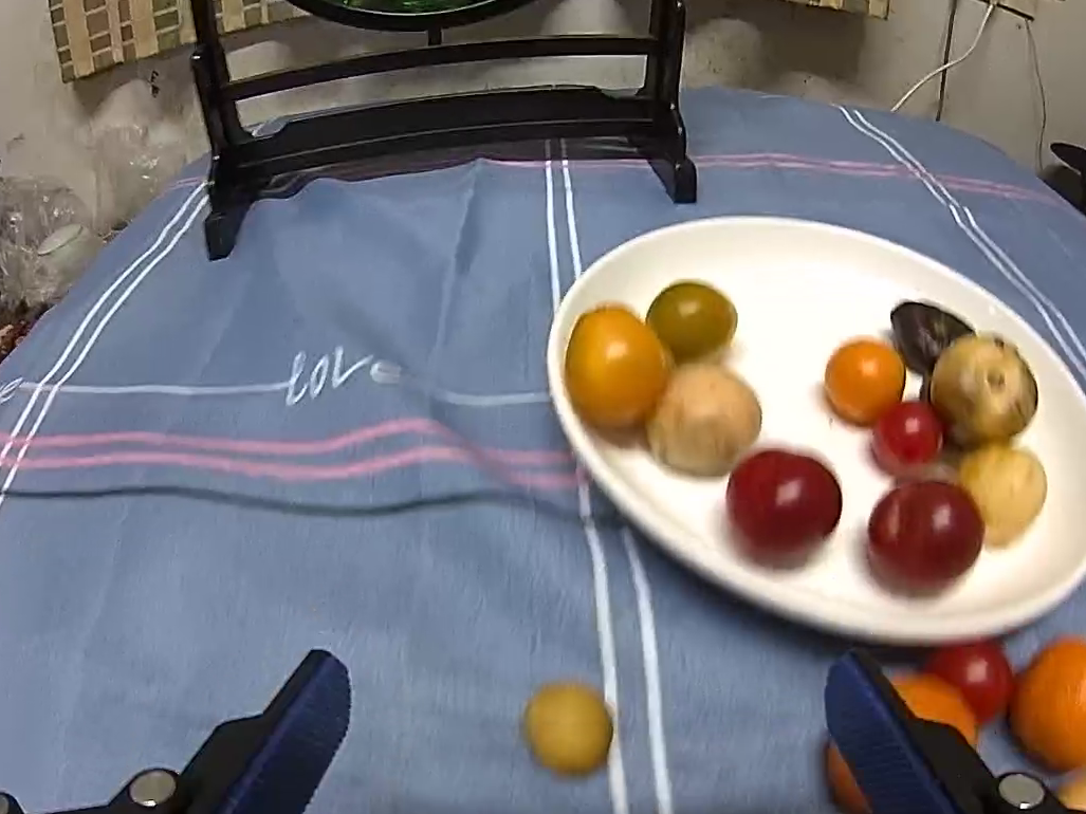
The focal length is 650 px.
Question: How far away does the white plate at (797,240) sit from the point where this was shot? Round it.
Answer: 33 cm

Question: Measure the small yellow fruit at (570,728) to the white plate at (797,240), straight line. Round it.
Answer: 29 cm

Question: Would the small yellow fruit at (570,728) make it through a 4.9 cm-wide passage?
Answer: yes

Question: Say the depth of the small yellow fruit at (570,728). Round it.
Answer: 17 cm

